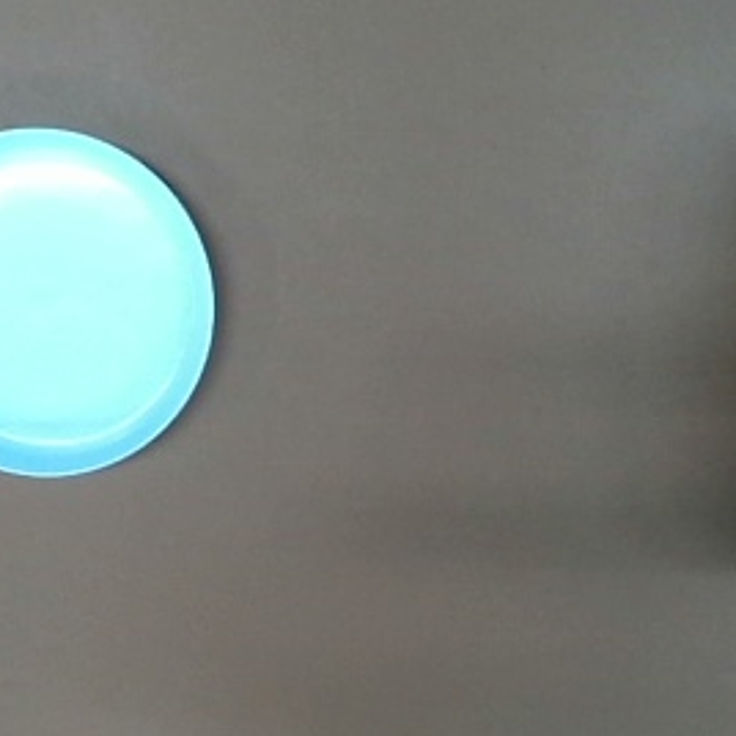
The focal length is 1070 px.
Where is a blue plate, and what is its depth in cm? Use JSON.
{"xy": [42, 292], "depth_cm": 57.9}
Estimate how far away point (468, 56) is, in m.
0.55
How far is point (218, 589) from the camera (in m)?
0.61
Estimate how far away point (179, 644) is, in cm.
62.2
